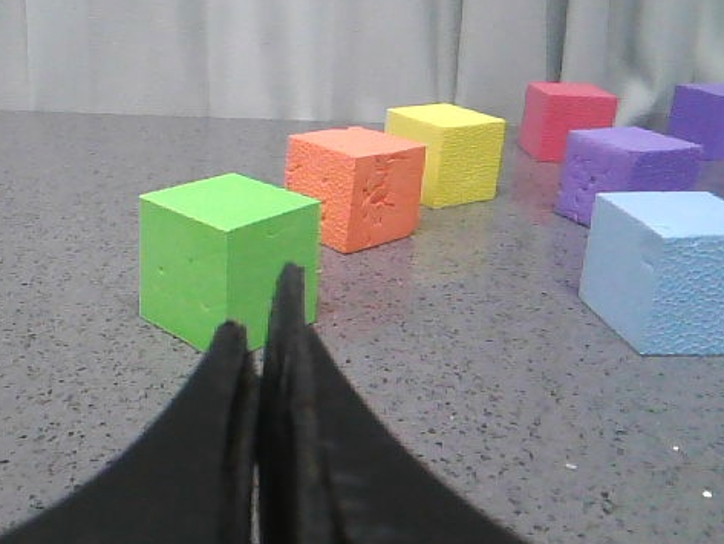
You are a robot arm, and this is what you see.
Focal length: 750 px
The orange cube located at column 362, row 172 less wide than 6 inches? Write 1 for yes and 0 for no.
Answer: 1
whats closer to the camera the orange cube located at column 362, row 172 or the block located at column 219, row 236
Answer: I'd say the block.
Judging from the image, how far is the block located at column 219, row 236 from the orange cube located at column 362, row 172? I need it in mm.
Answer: Approximately 147 millimeters.
